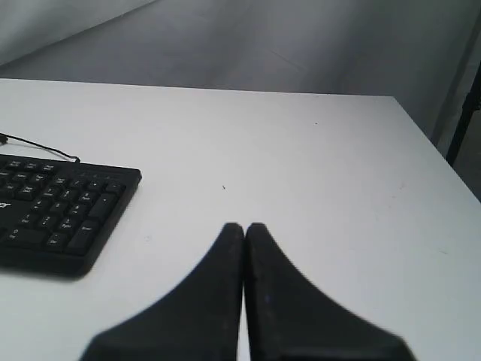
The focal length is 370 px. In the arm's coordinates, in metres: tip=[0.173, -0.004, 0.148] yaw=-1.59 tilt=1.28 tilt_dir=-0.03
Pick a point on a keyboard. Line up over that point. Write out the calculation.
Keyboard: pixel (61, 214)
Going straight down, the gripper lands: below the image
Gap right in the image ~ -0.157 m
Gap up in the image ~ 0.171 m
Image right, in the arm's axes = (cos(yaw), sin(yaw)) = (cos(-1.59), sin(-1.59)) = (-0.019, -1.000)
Image up, in the arm's axes = (-sin(yaw), cos(yaw)) = (1.000, -0.019)
Move = gap right * image right + gap up * image up = -0.157 * (-0.019, -1.000) + 0.171 * (1.000, -0.019) = (0.174, 0.154) m
Target = tip + move = (0.173, -0.004) + (0.174, 0.154) = (0.347, 0.150) m
Length of the move = sqrt(0.174**2 + 0.154**2) = 0.232 m
Lined up before the move (within 0.02 m)? 0.232 >= 0.02, so no
